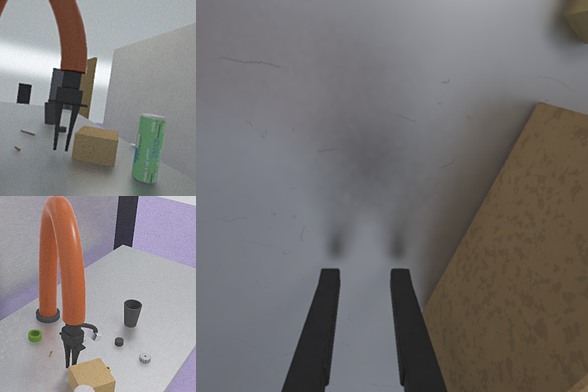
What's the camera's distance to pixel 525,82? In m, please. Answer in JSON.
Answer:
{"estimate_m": 0.089}
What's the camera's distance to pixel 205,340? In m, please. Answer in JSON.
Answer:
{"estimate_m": 0.138}
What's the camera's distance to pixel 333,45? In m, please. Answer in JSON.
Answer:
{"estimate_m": 0.079}
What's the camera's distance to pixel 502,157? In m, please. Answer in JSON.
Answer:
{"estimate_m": 0.100}
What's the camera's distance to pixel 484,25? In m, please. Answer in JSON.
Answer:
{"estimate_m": 0.081}
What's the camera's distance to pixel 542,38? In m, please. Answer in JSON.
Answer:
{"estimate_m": 0.083}
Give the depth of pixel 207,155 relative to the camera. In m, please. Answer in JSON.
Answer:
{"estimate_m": 0.092}
